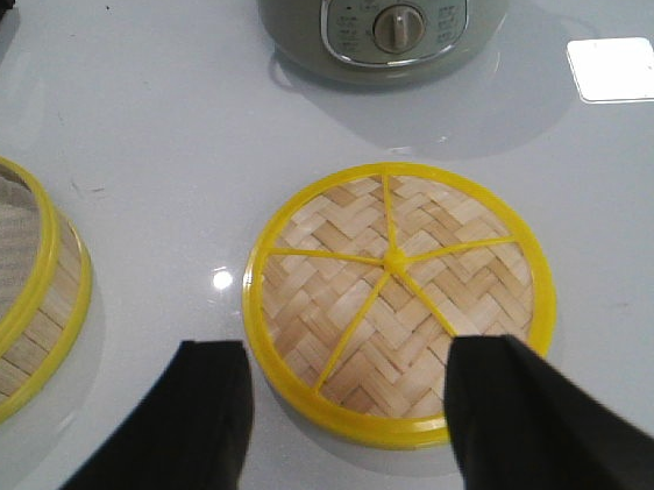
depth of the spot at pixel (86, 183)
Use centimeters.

50.8 cm.

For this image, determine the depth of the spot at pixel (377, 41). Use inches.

18.2 in.

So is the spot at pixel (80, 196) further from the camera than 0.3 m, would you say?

Yep.

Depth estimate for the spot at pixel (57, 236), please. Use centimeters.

40.7 cm.

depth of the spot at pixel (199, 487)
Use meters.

0.075 m.

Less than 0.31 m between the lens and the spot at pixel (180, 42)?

Nope.

